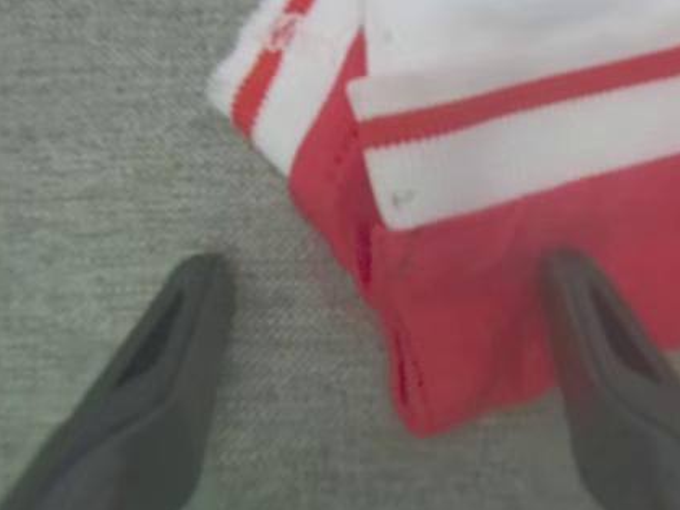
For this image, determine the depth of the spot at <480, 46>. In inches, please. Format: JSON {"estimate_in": 4.2}
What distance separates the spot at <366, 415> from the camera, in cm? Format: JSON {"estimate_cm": 10.7}
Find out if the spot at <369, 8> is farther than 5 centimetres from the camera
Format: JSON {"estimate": true}
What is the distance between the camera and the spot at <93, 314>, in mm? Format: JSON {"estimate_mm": 110}
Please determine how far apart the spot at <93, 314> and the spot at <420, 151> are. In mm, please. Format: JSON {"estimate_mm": 49}
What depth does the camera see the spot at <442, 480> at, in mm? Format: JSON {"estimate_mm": 106}
